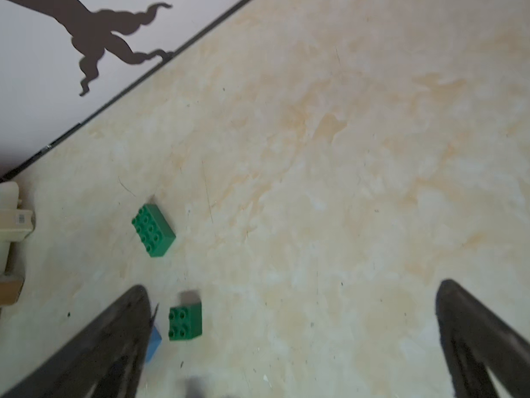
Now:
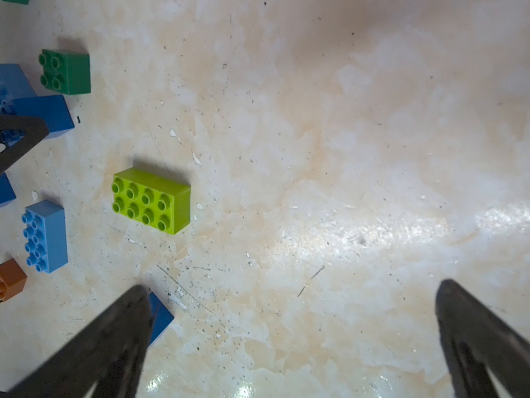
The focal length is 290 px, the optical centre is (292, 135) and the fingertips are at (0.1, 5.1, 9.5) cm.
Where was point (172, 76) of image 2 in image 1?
[270, 328]
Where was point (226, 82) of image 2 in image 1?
[313, 338]
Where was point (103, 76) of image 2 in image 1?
[212, 319]
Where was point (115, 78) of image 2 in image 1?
[222, 322]
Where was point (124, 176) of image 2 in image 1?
out of view
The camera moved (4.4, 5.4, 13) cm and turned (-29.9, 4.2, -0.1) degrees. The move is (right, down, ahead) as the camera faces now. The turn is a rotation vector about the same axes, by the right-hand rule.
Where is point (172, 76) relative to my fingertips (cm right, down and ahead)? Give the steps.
Match in image 1: (270, 328)
Lens distortion: small
Without the rotation = (270, 328) rotated by (29.9, -4.2, 0.1) degrees = (253, 155)
Disparity in x = 253 - 172 = 81 px
Pixels from centre = 253 - 292 = -39 px
Depth = (focal length * move right - pixels from centre * move ahead) / disparity = (290 * 4.4 - (-39) * 13) / 81 = (1276 - (-507)) / 81 = 1783 / 81 = 22.0 cm
Right of the camera ~ -9.1 cm
Down from the camera ~ -4.1 cm
Offset = (right, down, depth) - fingertips = (-9.1, -4.1, 22.0) - (0.1, 5.1, 9.5) = (-9.2, -9.2, 12.5) cm
If I closed now, would that point be between the fingertips? no
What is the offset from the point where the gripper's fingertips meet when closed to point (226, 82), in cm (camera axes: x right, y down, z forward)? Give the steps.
Match in image 1: (313, 338)
Lens distortion: small, but non-square pixels can throw off triangulation
Depth ~ 20.6 cm
Right of the camera ~ -4.7 cm
Down from the camera ~ -3.5 cm
Offset = (right, down, depth) - fingertips = (-4.7, -3.5, 20.6) - (0.1, 5.1, 9.5) = (-4.8, -8.6, 11.1) cm
If I closed now, would that point be between the fingertips? no
